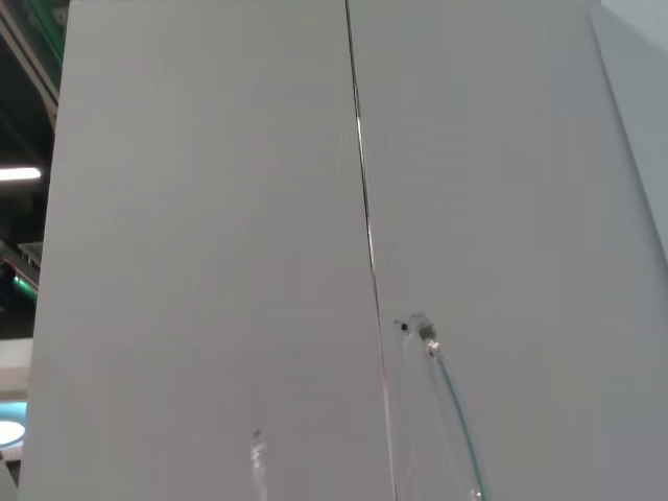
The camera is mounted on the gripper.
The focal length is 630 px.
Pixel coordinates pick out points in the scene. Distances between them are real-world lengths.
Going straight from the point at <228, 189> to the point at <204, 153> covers 62 mm.
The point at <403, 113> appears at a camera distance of 840 mm.
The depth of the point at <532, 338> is 726 mm.
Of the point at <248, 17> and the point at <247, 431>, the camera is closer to the point at <247, 431>.
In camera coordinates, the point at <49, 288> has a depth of 749 mm.
